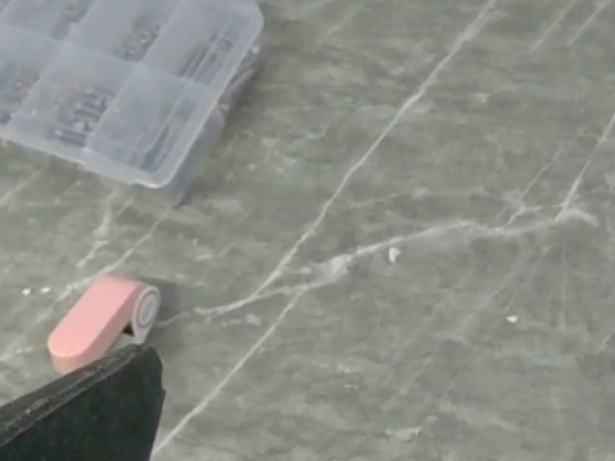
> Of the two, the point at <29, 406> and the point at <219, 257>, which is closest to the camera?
the point at <29, 406>
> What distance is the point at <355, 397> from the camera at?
0.433 m
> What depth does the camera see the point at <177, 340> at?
0.464 m
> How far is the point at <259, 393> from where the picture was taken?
0.442 m
